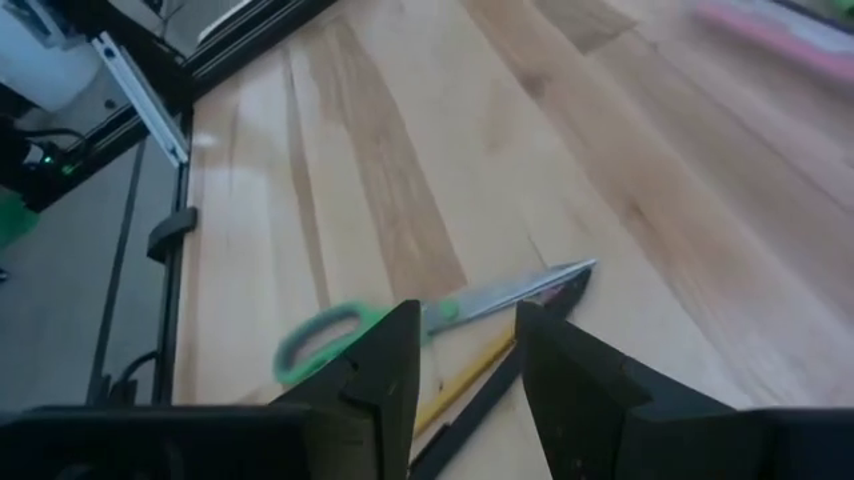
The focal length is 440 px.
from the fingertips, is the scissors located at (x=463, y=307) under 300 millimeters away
Yes

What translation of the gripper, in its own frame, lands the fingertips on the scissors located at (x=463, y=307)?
Right by 9 millimeters, then down by 62 millimeters, then forward by 118 millimeters

